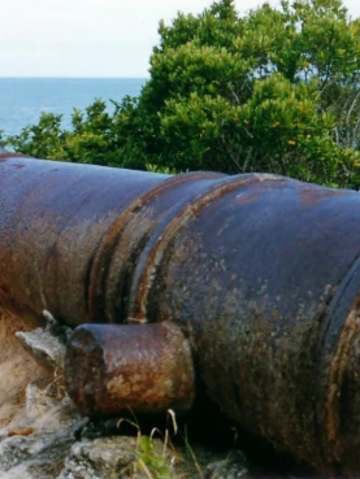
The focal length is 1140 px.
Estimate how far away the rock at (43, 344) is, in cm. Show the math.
Edges: (16, 333), (63, 368)
Physical span ≈ 21.0 cm
Span in the image = sqrt((63 - 16)^2 + (368 - 333)^2) = 59 px
Distance from the camera = focal length * physical span / span in the image = 1140 * 21.0 / 59 = 405.8 cm
